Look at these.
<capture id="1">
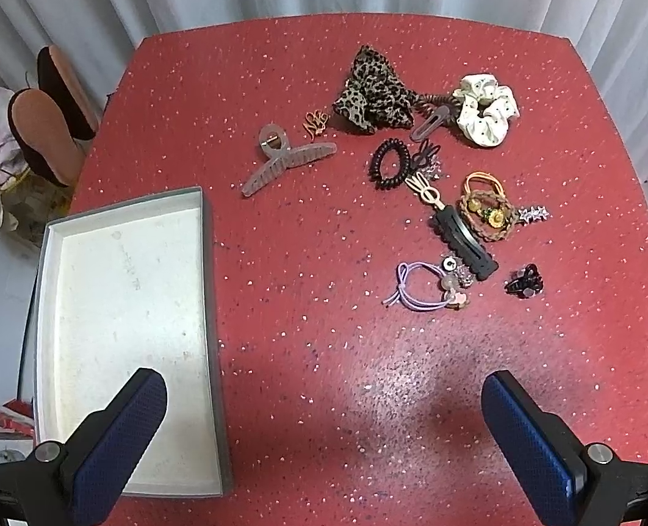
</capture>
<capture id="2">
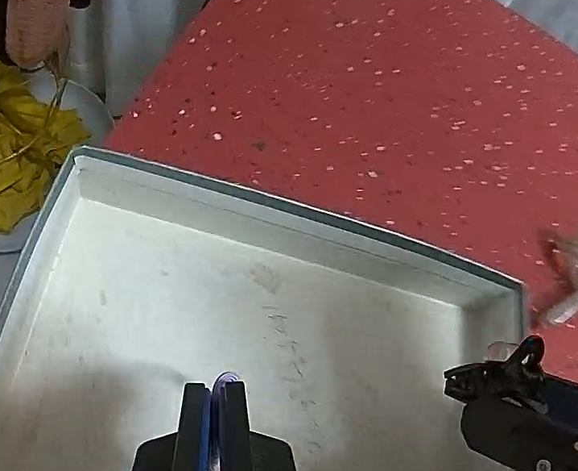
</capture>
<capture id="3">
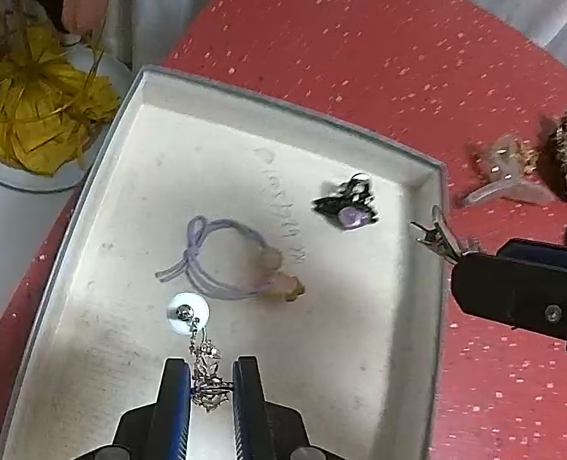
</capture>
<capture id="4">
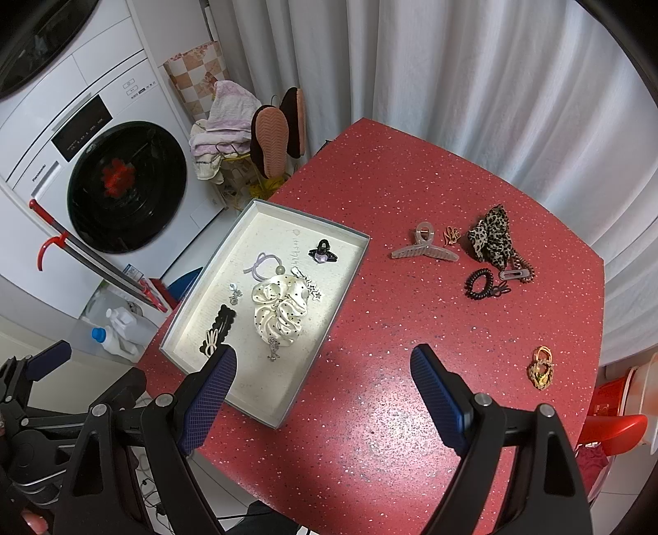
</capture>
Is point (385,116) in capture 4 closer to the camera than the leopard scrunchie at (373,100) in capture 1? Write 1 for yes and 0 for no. 0
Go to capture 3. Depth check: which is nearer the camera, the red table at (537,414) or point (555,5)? The red table at (537,414)
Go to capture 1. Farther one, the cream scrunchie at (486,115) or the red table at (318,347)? The cream scrunchie
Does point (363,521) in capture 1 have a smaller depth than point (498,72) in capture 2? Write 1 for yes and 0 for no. 1
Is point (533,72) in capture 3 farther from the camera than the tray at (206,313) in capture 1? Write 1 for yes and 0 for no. 1
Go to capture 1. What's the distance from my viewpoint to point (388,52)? 463 millimetres
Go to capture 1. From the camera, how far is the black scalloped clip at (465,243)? 353 millimetres
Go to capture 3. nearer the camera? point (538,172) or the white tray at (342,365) The white tray at (342,365)
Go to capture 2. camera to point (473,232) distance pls 270 millimetres
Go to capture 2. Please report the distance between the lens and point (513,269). 267 millimetres
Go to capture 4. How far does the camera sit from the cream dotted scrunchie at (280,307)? 307 millimetres
